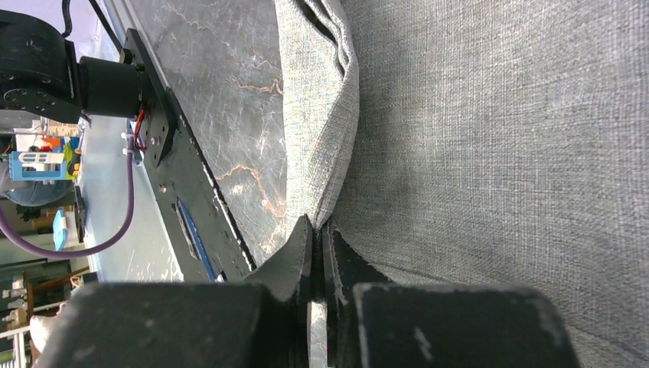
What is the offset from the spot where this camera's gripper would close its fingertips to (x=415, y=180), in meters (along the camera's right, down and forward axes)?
(0.044, -0.019, 0.001)

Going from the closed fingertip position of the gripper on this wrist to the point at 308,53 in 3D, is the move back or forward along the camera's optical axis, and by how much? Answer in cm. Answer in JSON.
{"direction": "forward", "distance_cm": 3.2}

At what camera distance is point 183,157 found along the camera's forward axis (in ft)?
1.100

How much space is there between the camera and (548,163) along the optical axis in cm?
11.4

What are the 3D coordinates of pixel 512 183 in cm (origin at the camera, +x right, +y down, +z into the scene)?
(7.0, -0.1, 12.2)

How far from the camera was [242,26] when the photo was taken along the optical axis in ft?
0.819

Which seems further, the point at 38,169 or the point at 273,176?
the point at 38,169

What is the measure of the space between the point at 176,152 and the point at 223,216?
0.374ft

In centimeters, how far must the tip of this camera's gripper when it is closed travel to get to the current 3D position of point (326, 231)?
2.6

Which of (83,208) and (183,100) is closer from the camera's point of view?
(183,100)

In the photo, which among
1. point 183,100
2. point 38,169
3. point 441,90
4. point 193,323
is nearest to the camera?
point 193,323

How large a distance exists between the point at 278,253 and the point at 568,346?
77mm

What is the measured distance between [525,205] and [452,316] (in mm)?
106

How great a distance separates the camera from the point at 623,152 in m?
0.100

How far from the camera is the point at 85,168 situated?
724mm

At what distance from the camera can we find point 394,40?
0.154 metres

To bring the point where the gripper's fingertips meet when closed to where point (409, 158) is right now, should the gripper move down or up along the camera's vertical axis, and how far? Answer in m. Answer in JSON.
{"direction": "up", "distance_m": 0.029}

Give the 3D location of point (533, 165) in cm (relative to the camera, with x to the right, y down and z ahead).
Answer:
(7.5, -0.7, 11.7)

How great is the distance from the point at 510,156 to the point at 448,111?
3.1 centimetres

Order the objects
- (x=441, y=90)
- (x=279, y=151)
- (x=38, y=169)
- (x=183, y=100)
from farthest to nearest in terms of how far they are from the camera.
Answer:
(x=38, y=169) → (x=183, y=100) → (x=279, y=151) → (x=441, y=90)

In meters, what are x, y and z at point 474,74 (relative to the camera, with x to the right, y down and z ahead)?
(0.060, -0.044, 0.130)

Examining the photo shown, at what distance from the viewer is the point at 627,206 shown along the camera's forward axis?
100 mm

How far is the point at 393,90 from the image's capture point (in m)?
0.157

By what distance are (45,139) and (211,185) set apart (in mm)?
769

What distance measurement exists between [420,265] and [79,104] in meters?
0.366

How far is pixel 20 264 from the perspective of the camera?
4.172 meters

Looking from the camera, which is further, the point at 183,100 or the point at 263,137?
the point at 183,100
